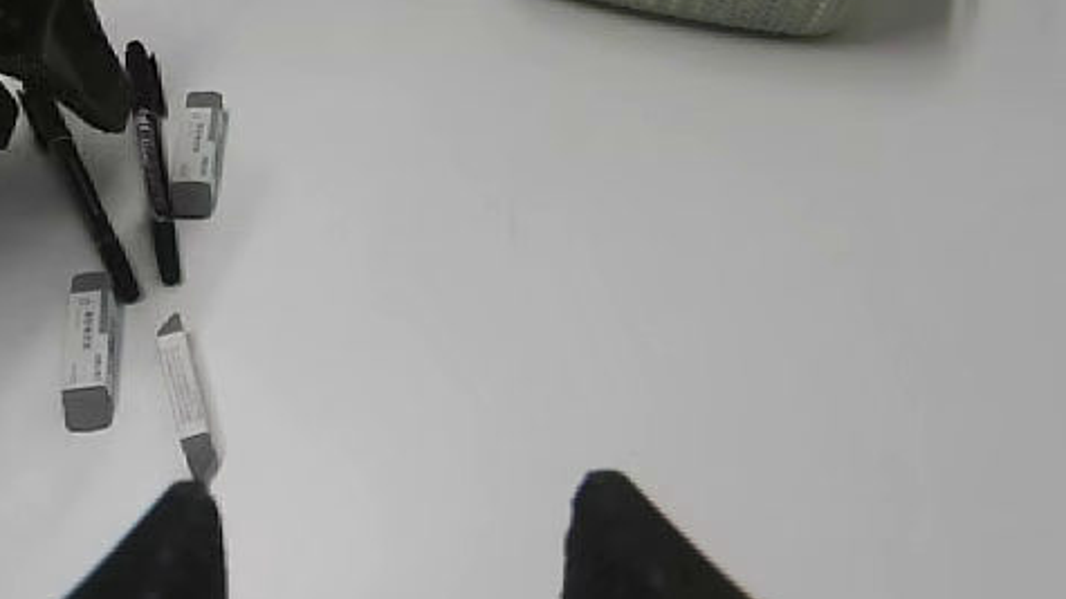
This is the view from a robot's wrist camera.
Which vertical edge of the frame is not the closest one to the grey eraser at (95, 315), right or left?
right
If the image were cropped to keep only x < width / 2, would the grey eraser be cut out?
no
